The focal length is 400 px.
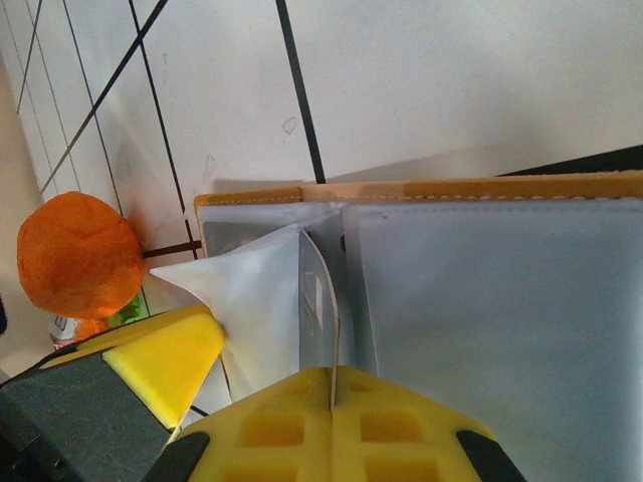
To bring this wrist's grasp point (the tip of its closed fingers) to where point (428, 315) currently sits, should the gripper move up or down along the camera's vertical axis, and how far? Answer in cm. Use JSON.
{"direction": "up", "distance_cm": 1.9}

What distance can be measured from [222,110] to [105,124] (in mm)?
145

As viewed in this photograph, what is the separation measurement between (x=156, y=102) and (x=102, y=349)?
116 millimetres

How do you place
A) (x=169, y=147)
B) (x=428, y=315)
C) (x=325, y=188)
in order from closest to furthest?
(x=428, y=315)
(x=325, y=188)
(x=169, y=147)

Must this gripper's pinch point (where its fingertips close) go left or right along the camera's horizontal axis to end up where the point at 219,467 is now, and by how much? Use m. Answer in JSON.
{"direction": "left", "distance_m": 0.017}

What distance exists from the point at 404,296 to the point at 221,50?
0.106 metres

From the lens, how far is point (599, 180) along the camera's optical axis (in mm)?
62

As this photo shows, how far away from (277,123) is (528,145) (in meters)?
0.076

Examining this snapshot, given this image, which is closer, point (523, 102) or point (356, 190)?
point (523, 102)

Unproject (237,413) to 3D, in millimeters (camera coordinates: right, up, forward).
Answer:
(-15, -30, 71)

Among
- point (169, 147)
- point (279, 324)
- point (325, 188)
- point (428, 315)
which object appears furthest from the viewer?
point (169, 147)

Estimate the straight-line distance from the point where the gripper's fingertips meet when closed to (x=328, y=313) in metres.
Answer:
0.024

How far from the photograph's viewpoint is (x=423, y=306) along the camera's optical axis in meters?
0.090

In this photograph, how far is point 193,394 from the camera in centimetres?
14.1

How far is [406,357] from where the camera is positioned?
97mm

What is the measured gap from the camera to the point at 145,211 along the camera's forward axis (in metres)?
0.230

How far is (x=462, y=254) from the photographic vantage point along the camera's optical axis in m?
0.080

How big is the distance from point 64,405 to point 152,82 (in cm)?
14.0

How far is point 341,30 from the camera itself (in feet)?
0.321

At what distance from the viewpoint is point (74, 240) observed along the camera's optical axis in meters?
0.204

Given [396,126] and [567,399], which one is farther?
[396,126]

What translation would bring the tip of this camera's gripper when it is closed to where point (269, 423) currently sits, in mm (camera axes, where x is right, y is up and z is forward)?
(-11, 2, -22)

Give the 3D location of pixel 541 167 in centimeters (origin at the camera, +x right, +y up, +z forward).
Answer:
(4.0, 1.4, 7.2)

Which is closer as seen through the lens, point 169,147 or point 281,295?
point 281,295

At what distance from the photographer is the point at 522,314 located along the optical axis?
7.4cm

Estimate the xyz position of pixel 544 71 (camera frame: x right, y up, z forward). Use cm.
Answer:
(3.9, 3.0, 6.8)

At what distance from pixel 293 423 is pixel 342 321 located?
0.043 meters
